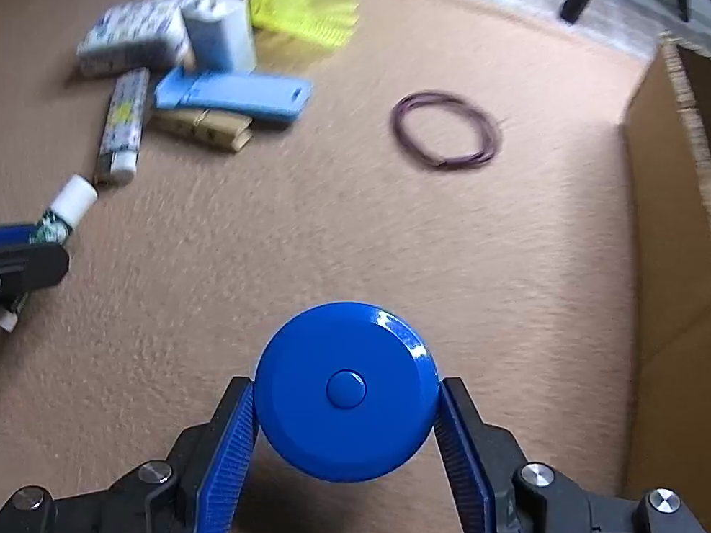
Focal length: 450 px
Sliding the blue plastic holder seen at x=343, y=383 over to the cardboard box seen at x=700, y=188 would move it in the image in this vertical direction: up.
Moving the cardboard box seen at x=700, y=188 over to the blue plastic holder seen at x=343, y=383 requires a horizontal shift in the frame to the left.
